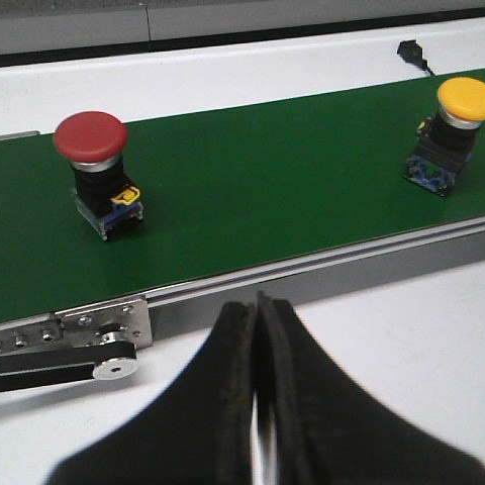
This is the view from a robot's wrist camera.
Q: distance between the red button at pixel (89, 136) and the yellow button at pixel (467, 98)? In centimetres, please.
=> 22.5 cm or so.
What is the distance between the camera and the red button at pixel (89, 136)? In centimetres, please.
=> About 26.6 cm.
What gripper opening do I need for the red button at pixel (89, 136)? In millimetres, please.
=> About 37 mm.
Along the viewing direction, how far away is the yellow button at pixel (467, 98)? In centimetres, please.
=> Looks like 30.8 cm.
